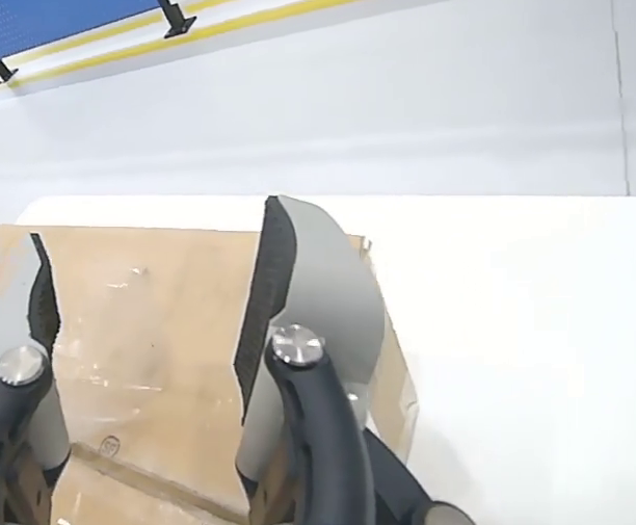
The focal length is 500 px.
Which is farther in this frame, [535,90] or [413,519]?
[535,90]

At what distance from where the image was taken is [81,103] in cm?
215.7

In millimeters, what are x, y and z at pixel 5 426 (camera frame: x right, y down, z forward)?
(-45, 26, 67)

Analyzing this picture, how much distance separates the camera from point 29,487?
71 mm

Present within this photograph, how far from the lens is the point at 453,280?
0.395m

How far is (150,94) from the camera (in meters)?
2.001

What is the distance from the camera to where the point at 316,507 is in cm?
6.8

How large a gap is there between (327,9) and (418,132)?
2.843 feet

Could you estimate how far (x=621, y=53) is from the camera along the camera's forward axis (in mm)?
1408

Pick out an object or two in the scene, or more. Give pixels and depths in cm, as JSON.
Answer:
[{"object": "box", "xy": [142, 308], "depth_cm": 24.0}]

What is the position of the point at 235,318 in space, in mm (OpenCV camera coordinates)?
(-37, 28, 223)

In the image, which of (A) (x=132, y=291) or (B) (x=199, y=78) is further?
(B) (x=199, y=78)

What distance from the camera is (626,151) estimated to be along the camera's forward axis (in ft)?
3.993

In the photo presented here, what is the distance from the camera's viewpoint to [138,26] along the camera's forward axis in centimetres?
247.4

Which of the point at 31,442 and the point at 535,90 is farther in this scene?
the point at 535,90

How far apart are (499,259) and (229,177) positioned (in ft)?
4.022

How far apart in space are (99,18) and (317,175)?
5.777 ft

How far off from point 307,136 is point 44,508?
1518mm
